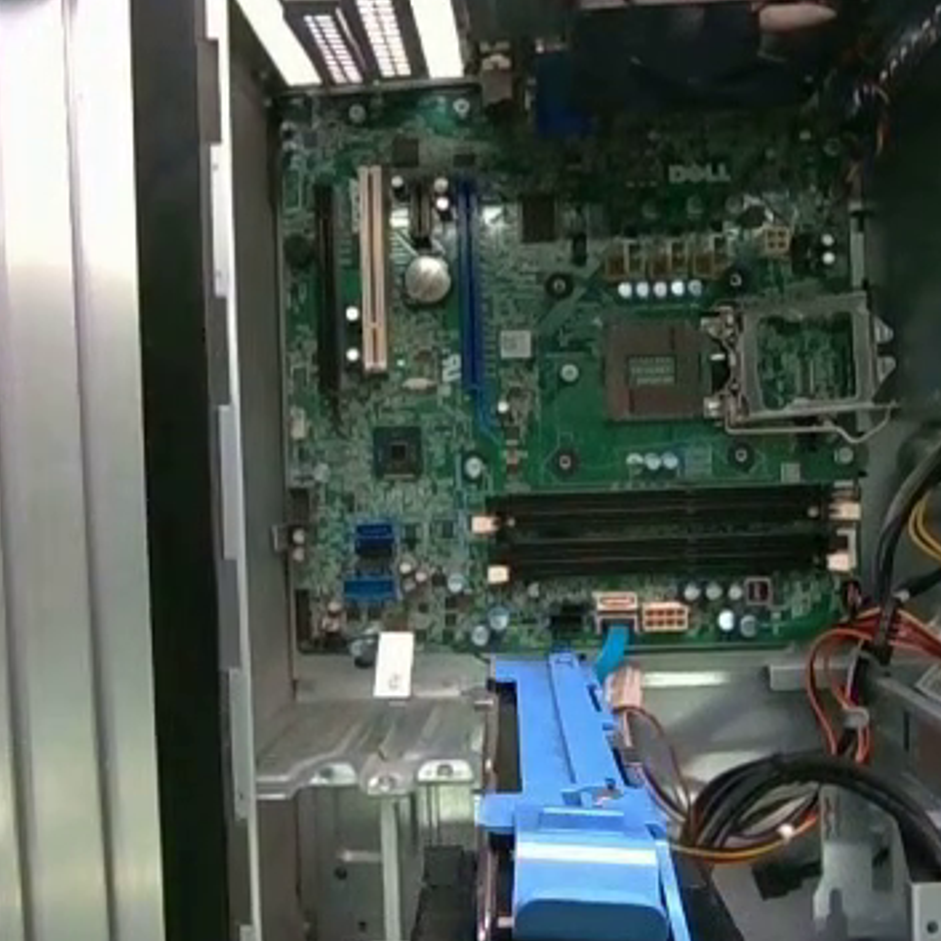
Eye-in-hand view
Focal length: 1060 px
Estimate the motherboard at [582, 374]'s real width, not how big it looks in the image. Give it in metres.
Somewhere near 0.245 m.
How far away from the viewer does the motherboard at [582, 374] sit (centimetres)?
45.1 cm from the camera.
